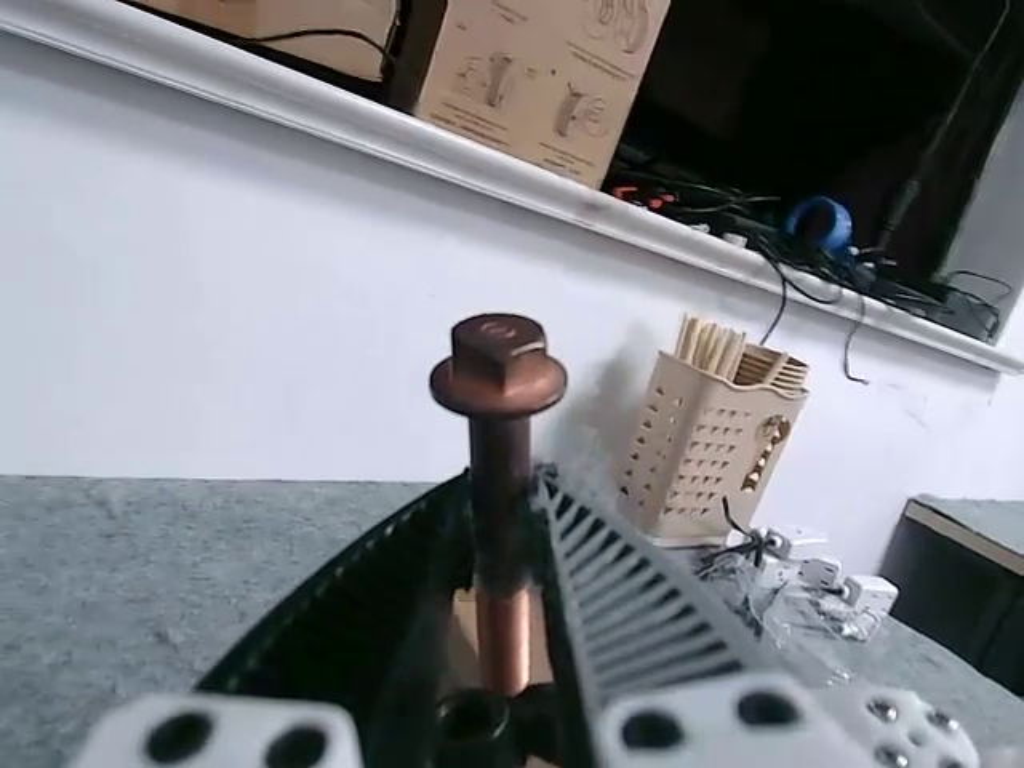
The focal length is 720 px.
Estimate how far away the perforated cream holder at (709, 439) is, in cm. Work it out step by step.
True size ≈ 15.1 cm
Edge pixels: (678, 542), (730, 382)
Size in the image = √((730 − 678)² + (542 − 382)²) = 168 px
Depth = focal length × true size / size in the image = 720 × 15.1 / 168 = 64.7 cm
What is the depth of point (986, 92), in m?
1.046
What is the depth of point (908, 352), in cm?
92.8
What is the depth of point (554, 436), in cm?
66.2
